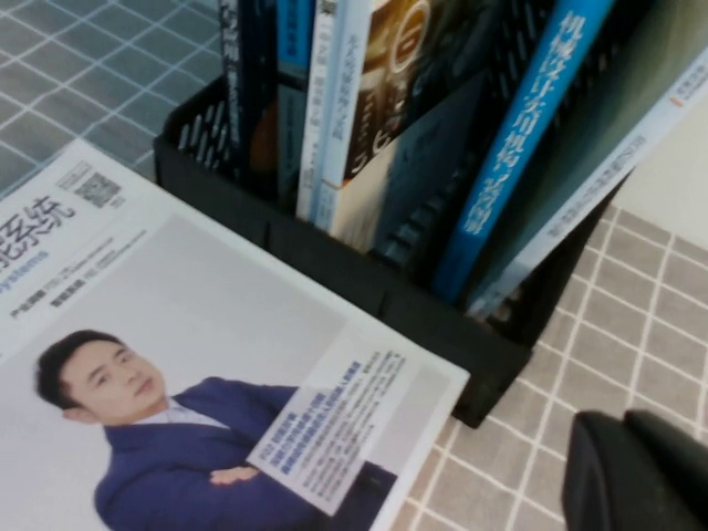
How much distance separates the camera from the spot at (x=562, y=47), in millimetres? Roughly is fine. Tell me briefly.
Approximately 294 millimetres.
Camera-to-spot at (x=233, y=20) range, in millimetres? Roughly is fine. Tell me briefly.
Looks like 366 millimetres.
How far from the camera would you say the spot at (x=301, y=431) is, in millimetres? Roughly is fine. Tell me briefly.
It's about 358 millimetres away.
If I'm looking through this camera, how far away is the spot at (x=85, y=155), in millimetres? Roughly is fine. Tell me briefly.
436 millimetres, roughly.
